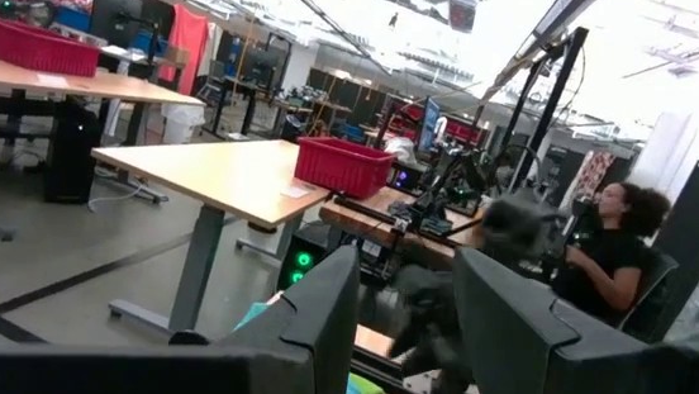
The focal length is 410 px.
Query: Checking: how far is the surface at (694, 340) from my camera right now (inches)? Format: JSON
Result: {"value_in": 109.9}
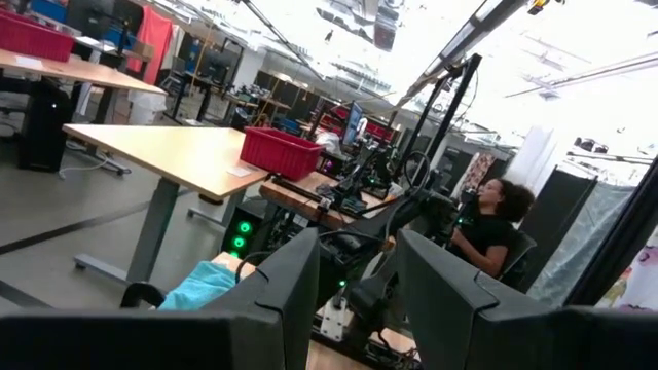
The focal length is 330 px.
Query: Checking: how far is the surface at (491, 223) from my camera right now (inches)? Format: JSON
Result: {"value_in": 85.1}
